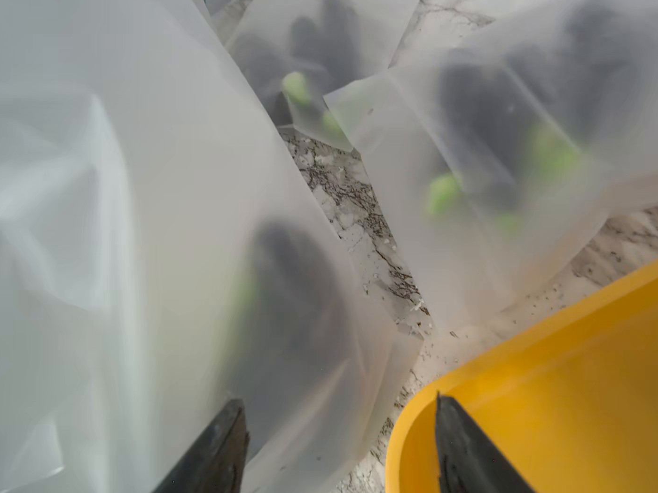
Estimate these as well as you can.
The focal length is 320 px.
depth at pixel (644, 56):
23 centimeters
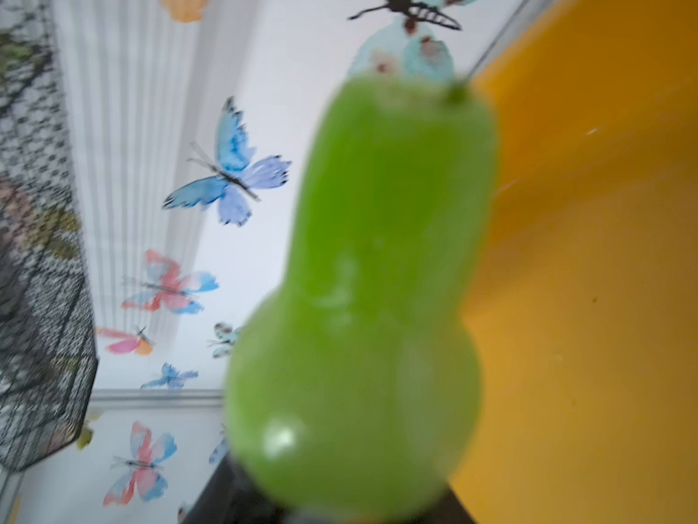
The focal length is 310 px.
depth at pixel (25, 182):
25 centimeters
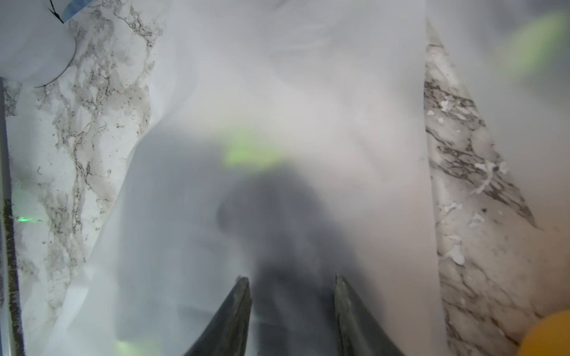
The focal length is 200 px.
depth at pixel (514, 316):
11 centimeters
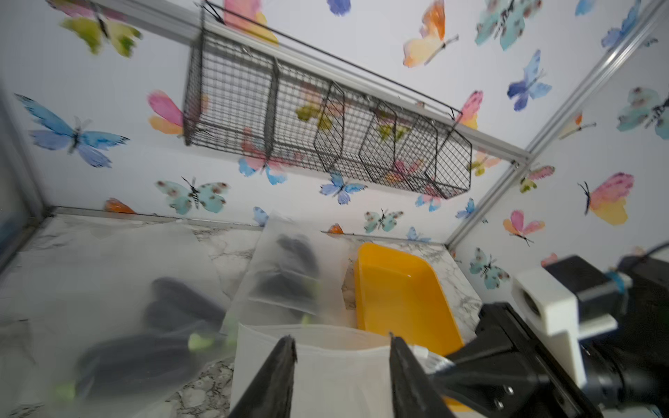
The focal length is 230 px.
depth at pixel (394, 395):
9 centimeters
